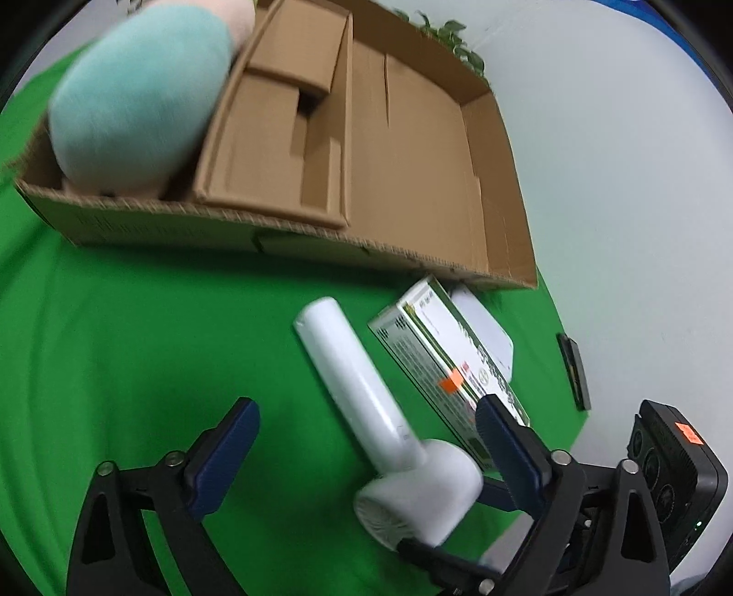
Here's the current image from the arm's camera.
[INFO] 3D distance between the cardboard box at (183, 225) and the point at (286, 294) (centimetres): 8.1
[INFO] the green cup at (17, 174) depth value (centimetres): can't see any green cup
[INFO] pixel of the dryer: (348, 367)
